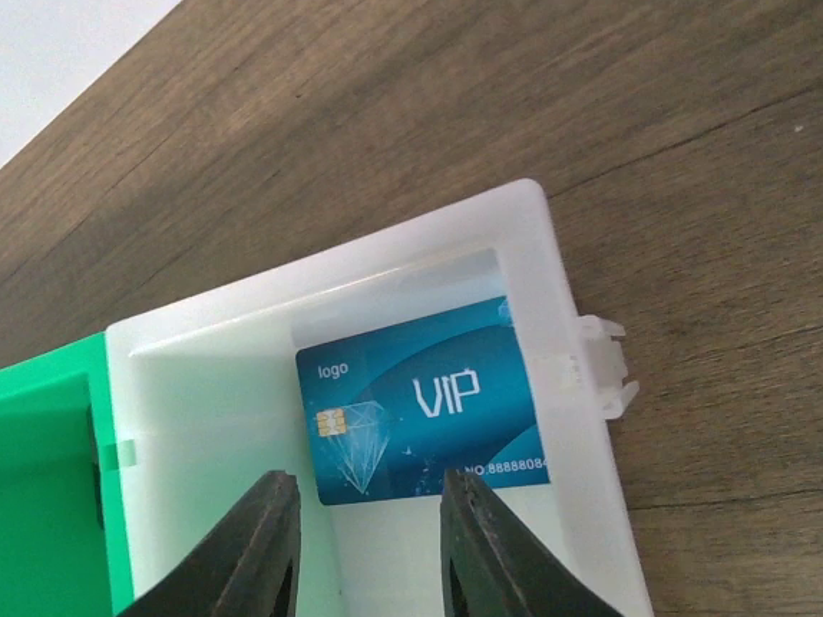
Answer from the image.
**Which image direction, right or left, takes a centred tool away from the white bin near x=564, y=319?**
left

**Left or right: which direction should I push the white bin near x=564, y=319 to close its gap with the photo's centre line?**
left

